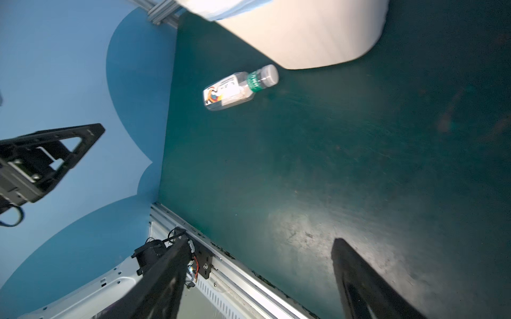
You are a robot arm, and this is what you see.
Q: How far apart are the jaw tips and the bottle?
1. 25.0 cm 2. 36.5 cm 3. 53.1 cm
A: 2. 36.5 cm
